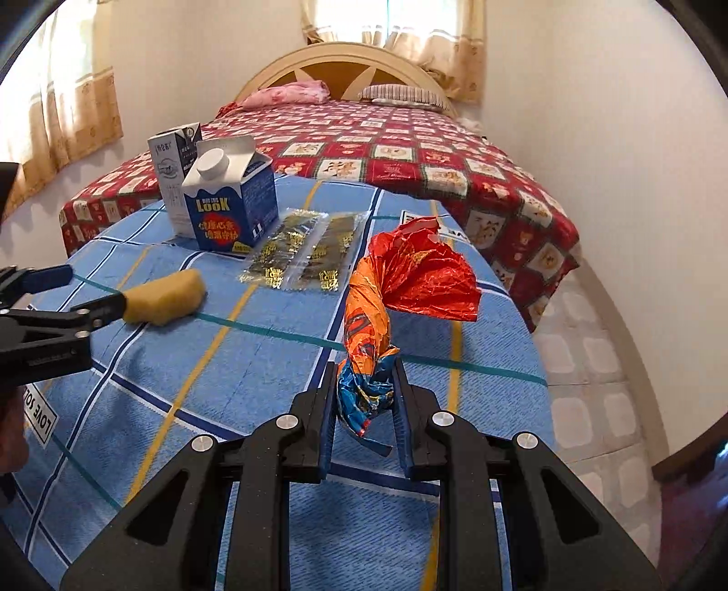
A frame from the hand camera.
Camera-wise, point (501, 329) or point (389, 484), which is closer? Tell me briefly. Depth-wise, of point (501, 329) and point (389, 484), the nearer is point (389, 484).
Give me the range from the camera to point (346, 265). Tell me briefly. Along the camera's viewing axis, point (346, 265) is 22.7 cm out.
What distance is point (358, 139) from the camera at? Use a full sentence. From where the picture was taken, point (358, 139) is about 59.9 cm away.
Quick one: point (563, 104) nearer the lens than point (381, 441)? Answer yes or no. No
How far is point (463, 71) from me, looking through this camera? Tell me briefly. The depth at point (463, 71) is 157.8 cm.
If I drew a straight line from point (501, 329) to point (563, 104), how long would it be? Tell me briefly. The distance from point (501, 329) to point (563, 104) is 212.7 cm.
